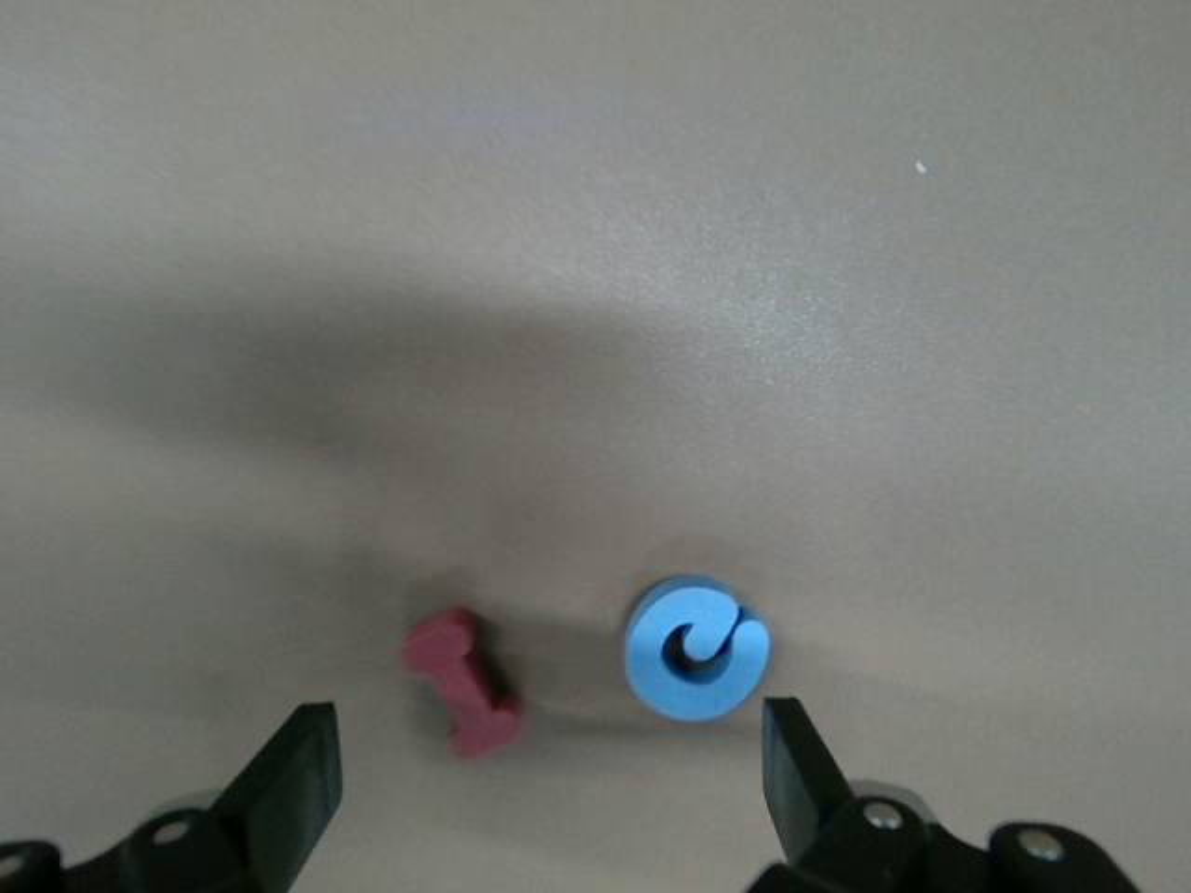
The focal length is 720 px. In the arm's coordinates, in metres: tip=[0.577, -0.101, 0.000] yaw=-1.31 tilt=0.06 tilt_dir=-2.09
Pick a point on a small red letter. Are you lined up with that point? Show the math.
Small red letter: pixel (464, 681)
Where the gripper would land: (552, 694)
Offset right in the picture ≈ -0.020 m
Offset up in the picture ≈ 0.008 m
Picture right, in the arm's axes = (cos(yaw), sin(yaw)) = (cos(-1.31), sin(-1.31)) = (0.258, -0.966)
Picture up, in the arm's axes = (-sin(yaw), cos(yaw)) = (0.966, 0.258)
Move = offset right * picture right + offset up * picture up = -0.020 * (0.258, -0.966) + 0.008 * (0.966, 0.258) = (0.003, 0.021) m
Target = tip + move = (0.577, -0.101) + (0.003, 0.021) = (0.580, -0.080) m
Length of the move = sqrt(0.003^2 + 0.021^2) = 0.021 m
Lined up (within 0.02 m)? 0.021 >= 0.02, so no
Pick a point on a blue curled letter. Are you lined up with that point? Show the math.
Blue curled letter: pixel (695, 648)
Where the gripper would land: (552, 694)
Offset right in the picture ≈ 0.032 m
Offset up in the picture ≈ 0.014 m
Picture right, in the arm's axes = (cos(yaw), sin(yaw)) = (cos(-1.31), sin(-1.31)) = (0.258, -0.966)
Picture up, in the arm's axes = (-sin(yaw), cos(yaw)) = (0.966, 0.258)
Move = offset right * picture right + offset up * picture up = 0.032 * (0.258, -0.966) + 0.014 * (0.966, 0.258) = (0.022, -0.027) m
Target = tip + move = (0.577, -0.101) + (0.022, -0.027) = (0.599, -0.128) m
Length of the move = sqrt(0.022^2 + (-0.027)^2) = 0.035 m
Lined up (within 0.02 m)? 0.035 >= 0.02, so no
